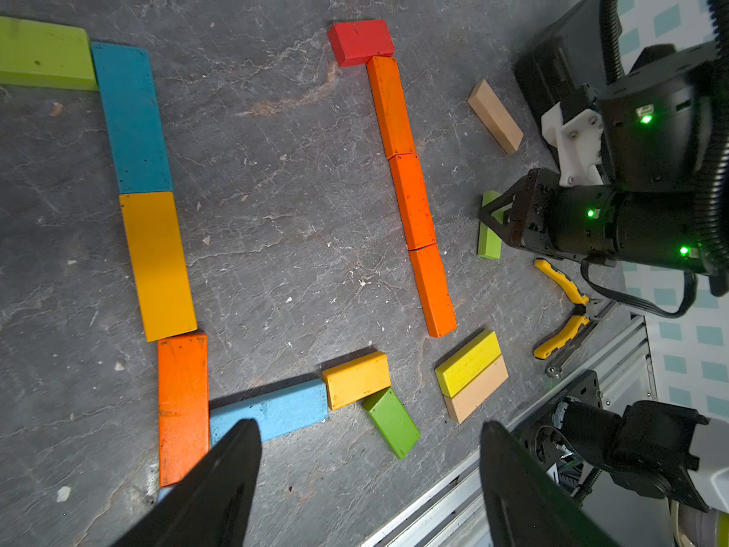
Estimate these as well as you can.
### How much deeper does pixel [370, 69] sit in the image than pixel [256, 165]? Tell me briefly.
The extra depth of pixel [370, 69] over pixel [256, 165] is 0.048 meters.

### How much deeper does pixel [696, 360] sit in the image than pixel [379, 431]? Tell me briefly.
The extra depth of pixel [696, 360] over pixel [379, 431] is 0.244 meters.

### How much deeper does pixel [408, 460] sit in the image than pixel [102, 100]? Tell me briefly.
The extra depth of pixel [408, 460] over pixel [102, 100] is 0.110 meters.

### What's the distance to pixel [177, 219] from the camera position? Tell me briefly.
From the lens, pixel [177, 219] is about 0.207 meters away.

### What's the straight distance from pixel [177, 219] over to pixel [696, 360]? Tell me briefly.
Pixel [177, 219] and pixel [696, 360] are 0.798 meters apart.

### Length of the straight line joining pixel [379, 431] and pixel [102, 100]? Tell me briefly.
The 3D distance between pixel [379, 431] and pixel [102, 100] comes to 0.320 meters.

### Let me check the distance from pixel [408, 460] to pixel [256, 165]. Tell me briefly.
The distance separating pixel [408, 460] and pixel [256, 165] is roughly 0.296 meters.

